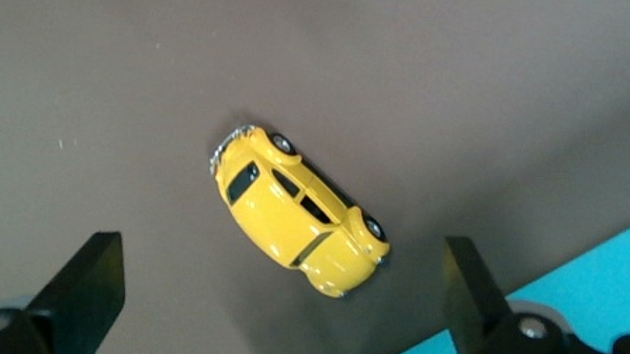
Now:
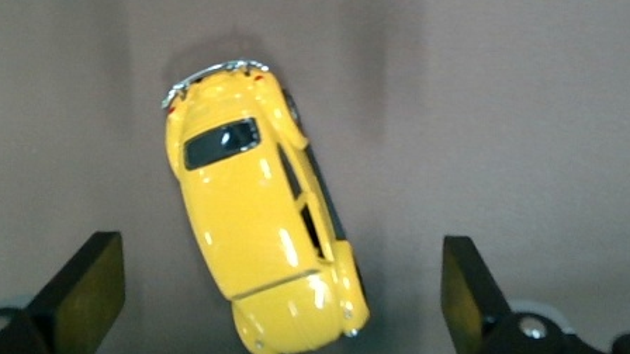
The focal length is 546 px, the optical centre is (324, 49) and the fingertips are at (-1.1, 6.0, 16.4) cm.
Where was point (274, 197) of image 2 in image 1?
[281, 200]
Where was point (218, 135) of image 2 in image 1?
[239, 179]
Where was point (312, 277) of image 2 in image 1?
[333, 236]
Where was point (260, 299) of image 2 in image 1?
[310, 261]
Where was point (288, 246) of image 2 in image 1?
[306, 224]
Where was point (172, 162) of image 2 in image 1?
[226, 202]
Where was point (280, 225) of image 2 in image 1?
[293, 214]
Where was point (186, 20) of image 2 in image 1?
[202, 118]
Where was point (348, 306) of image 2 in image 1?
[368, 247]
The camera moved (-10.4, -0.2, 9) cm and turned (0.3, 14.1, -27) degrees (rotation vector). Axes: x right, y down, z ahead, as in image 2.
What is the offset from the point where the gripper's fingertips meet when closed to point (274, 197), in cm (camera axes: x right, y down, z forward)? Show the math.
Match in image 1: (281, 200)
Lens distortion: small
Corrected for the turn = (281, 200) rotated by (-0.3, -14.1, 27) degrees = (74, 142)
Disparity in x = 74 - 274 = -200 px
Pixels from centre = 74 - 324 = -250 px
Depth = (focal length · move right - pixels from centre · move ahead) / disparity = (546 · (-10.4) - (-250) · 9) / (-200) = (-5678.4 - (-2250)) / (-200) = -3428.4 / (-200) = 17.1 cm
Right of the camera = (x - centre x) · depth / focal length = (274 - 324) · 17.1 / 546 = -1.6 cm
Down from the camera = (y - centre y) · depth / focal length = (197 - 49) · 17.1 / 546 = 4.6 cm
Offset = (right, down, depth) - fingertips = (-1.6, 4.6, 17.1) - (-1.1, 6.0, 16.4) = (-0.5, -1.4, 0.7) cm
Between the fingers? maybe
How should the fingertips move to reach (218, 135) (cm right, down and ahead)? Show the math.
Match in image 1: (239, 179)
Lens distortion: small
Corrected for the turn = (239, 179) rotated by (-0.3, -14.1, 27) degrees = (41, 103)
Disparity in x = 41 - 218 = -177 px
Pixels from centre = 41 - 324 = -283 px
Depth = (focal length · move right - pixels from centre · move ahead) / disparity = (546 · (-10.4) - (-283) · 9) / (-177) = (-5678.4 - (-2547)) / (-177) = -3131.4 / (-177) = 17.7 cm
Right of the camera = (x - centre x) · depth / focal length = (218 - 324) · 17.7 / 546 = -3.4 cm
Down from the camera = (y - centre y) · depth / focal length = (135 - 49) · 17.7 / 546 = 2.8 cm
Offset = (right, down, depth) - fingertips = (-3.4, 2.8, 17.7) - (-1.1, 6.0, 16.4) = (-2.3, -3.2, 1.3) cm
Between the fingers? no
